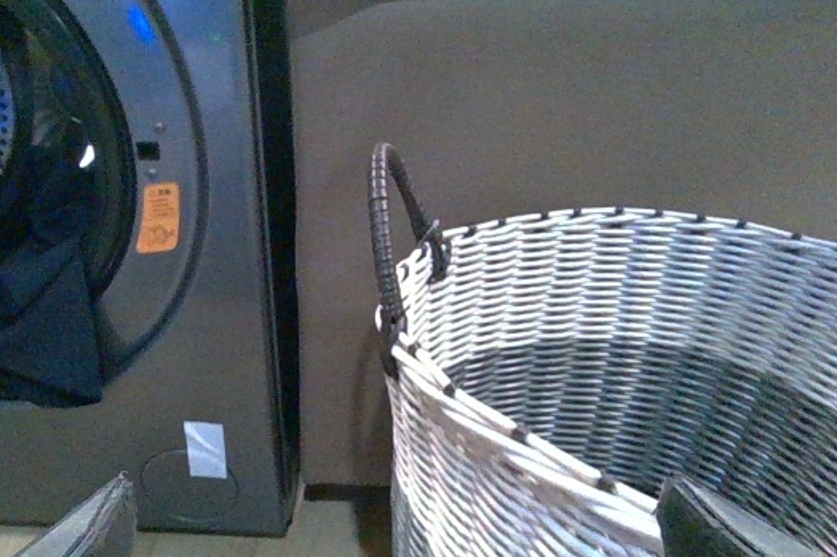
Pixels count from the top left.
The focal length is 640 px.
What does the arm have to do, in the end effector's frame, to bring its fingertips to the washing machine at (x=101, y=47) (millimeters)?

Left 153 millimeters, up 36 millimeters and forward 361 millimeters

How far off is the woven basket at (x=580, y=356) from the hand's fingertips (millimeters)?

426 millimeters

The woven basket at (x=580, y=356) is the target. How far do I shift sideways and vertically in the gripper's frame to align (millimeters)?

Right 181 millimeters and down 178 millimeters

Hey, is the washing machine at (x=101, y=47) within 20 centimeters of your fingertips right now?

No

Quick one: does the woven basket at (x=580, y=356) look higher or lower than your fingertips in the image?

Higher

